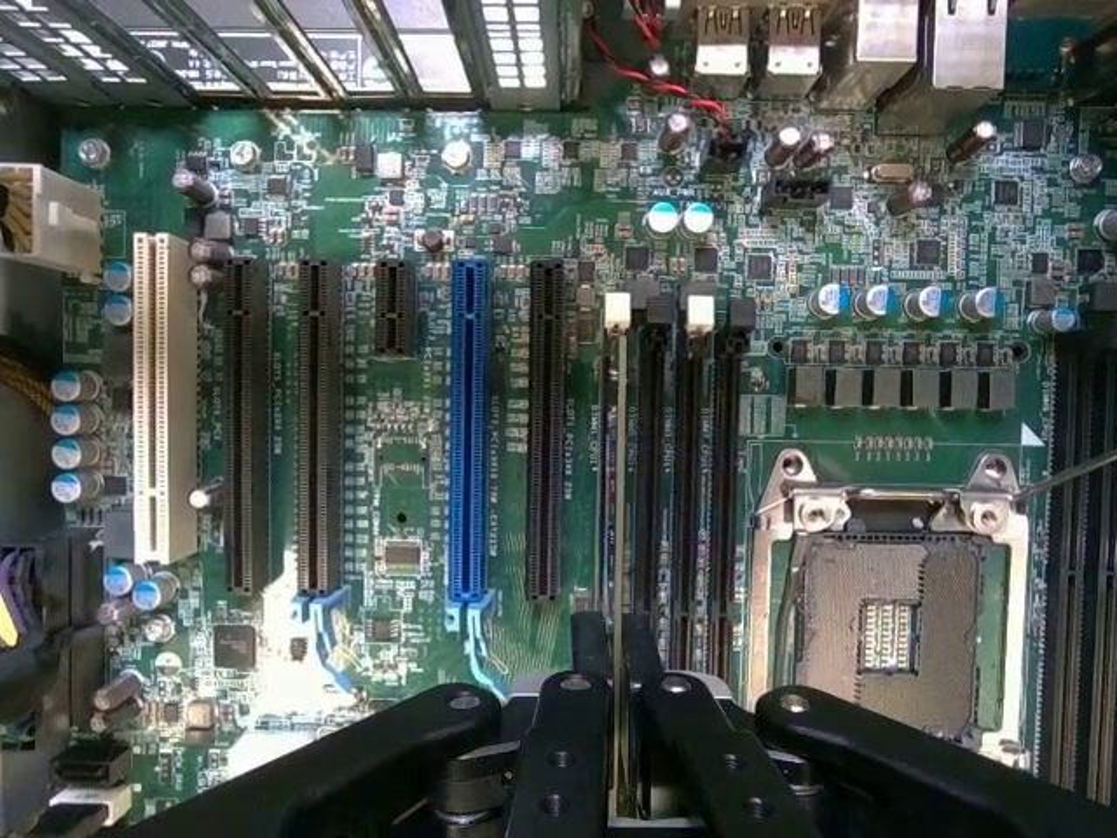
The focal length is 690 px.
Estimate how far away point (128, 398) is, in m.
0.190
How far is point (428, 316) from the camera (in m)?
0.189
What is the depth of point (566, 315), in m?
0.187
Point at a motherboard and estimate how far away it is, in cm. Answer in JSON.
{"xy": [507, 374], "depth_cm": 18.9}
